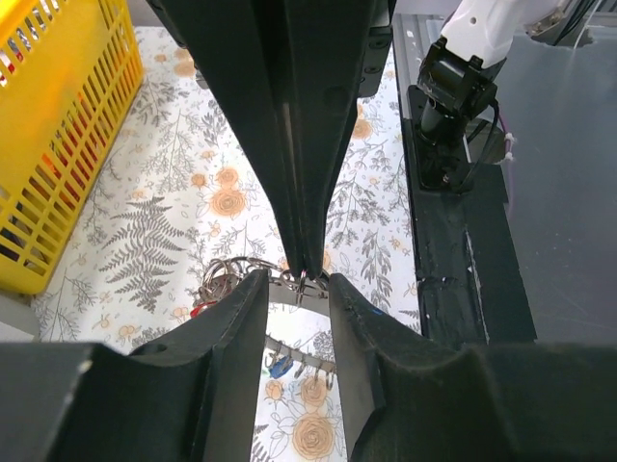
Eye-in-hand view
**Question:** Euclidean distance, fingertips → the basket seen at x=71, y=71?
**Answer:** 16.3 inches, roughly.

